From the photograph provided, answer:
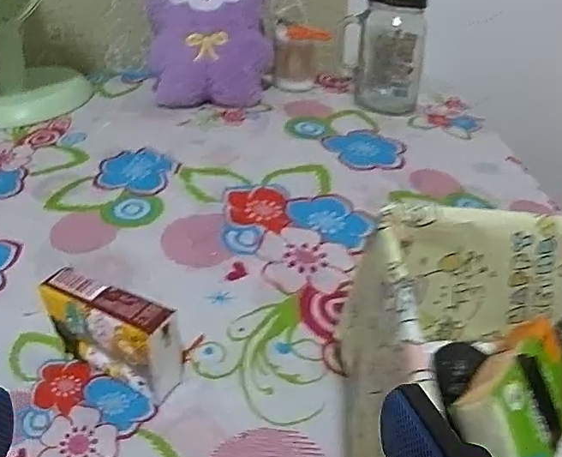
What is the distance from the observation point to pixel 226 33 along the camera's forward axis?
0.550 meters

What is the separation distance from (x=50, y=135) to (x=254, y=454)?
412mm

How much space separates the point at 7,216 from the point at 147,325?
0.225 m

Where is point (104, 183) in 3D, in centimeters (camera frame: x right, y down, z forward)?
(-14.9, -3.9, 42.9)

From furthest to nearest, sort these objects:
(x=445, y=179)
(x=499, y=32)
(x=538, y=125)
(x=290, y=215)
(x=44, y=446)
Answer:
(x=538, y=125) → (x=499, y=32) → (x=445, y=179) → (x=290, y=215) → (x=44, y=446)

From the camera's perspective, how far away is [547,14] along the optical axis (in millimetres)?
665

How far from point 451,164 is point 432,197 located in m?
0.080

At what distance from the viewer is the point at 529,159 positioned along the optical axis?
79.7cm

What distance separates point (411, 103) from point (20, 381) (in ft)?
1.626

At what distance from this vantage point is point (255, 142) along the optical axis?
0.506 m

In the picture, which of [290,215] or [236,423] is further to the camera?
[290,215]

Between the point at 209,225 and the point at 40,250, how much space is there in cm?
12.4

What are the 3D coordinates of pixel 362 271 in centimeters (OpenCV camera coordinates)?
(3.8, 2.0, 24.3)

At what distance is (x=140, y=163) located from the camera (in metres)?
0.458

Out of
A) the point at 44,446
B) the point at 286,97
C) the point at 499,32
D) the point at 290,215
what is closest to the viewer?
the point at 44,446

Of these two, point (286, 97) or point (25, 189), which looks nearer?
point (25, 189)

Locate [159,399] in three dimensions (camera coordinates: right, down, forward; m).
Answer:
(-0.059, 0.085, 0.248)

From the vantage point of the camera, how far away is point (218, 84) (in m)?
0.562

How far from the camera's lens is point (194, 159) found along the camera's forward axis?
18.48 inches

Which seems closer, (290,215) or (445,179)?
(290,215)

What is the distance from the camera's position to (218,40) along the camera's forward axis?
1.798 ft

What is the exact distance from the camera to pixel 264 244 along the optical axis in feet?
1.211

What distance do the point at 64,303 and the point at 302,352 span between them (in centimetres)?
13.2
